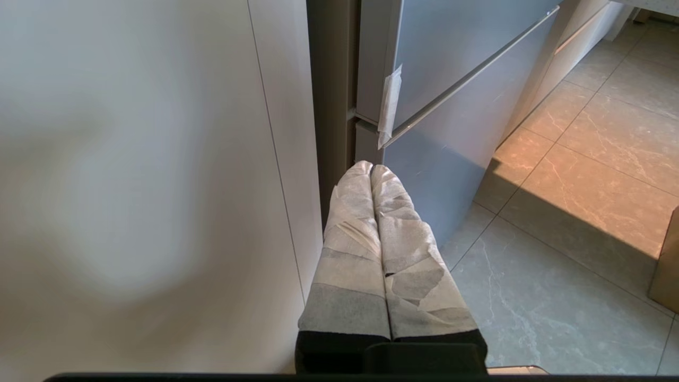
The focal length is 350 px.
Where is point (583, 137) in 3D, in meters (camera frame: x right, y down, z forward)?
(1.181, -0.278, 1.652)

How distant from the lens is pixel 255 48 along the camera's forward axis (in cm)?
32.2

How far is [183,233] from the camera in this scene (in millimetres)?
379

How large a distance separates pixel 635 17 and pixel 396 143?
9.842ft

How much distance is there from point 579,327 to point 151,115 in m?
1.298

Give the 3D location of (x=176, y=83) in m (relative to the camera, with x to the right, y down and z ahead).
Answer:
(-0.130, -0.091, 0.283)

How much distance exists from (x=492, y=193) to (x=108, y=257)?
4.588ft

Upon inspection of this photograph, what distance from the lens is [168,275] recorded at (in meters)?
0.395

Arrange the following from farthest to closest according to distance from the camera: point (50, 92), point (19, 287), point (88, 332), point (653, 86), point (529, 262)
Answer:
point (653, 86), point (529, 262), point (88, 332), point (19, 287), point (50, 92)

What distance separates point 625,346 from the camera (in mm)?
1042

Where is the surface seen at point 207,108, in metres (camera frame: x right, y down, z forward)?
(-0.118, -0.079, 0.318)

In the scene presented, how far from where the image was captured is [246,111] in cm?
35.5

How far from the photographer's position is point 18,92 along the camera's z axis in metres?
0.212

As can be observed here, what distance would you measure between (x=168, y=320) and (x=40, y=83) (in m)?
0.320

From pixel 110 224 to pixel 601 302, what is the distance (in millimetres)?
1386

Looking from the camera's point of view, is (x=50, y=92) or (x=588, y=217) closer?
(x=50, y=92)

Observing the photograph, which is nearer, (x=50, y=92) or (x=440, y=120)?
(x=50, y=92)

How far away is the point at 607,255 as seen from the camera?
1.238m

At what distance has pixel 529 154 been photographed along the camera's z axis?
1.579 metres

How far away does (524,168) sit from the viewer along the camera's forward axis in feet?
4.984

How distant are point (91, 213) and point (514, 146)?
5.557 ft

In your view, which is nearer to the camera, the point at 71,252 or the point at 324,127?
the point at 71,252

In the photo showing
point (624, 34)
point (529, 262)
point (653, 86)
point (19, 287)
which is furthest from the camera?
point (624, 34)
